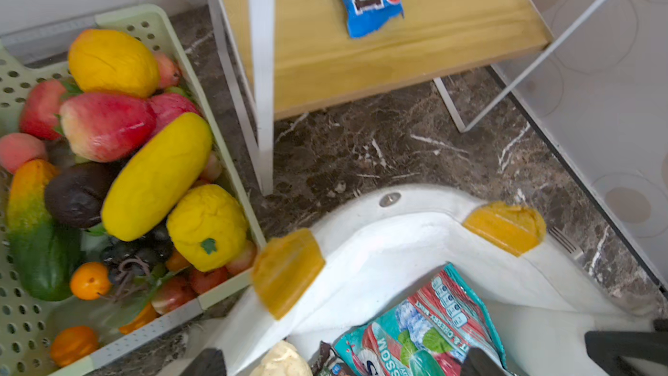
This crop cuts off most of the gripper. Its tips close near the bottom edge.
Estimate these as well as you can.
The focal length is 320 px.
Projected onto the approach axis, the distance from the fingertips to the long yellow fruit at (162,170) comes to 19.5 cm.
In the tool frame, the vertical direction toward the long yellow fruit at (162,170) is down.
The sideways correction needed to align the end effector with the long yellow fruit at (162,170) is 15.2 cm to the left.
